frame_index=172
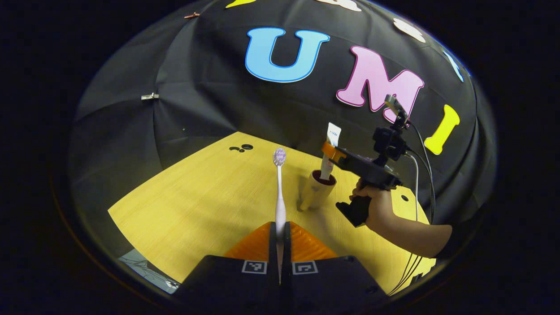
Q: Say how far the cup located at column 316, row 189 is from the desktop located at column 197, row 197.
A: 297 millimetres
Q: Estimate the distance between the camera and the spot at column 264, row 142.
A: 698 millimetres
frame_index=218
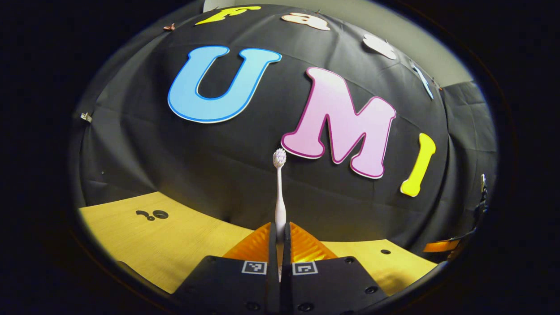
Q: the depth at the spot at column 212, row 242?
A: 277 millimetres
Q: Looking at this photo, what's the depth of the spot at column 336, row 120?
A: 357 millimetres
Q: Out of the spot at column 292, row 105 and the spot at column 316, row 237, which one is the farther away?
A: The spot at column 316, row 237
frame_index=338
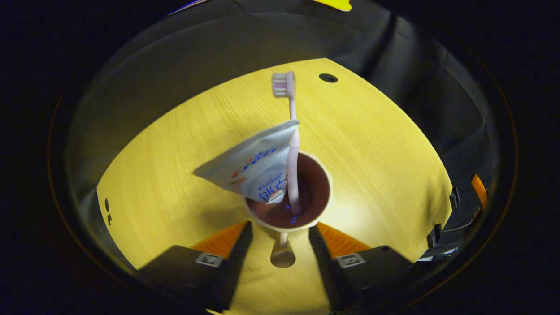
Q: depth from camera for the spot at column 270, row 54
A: 295 millimetres
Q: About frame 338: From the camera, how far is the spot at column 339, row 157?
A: 244 millimetres
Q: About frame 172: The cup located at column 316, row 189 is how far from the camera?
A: 329 millimetres
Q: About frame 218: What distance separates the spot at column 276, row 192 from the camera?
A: 383 millimetres
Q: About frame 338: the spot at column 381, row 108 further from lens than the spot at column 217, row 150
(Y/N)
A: Y
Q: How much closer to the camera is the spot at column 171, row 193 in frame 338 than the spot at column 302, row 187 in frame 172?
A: 239 millimetres
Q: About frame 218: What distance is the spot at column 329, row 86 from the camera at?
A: 349 millimetres
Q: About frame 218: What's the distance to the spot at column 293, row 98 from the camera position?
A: 347 millimetres
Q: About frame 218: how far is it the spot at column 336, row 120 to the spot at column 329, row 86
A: 119 millimetres
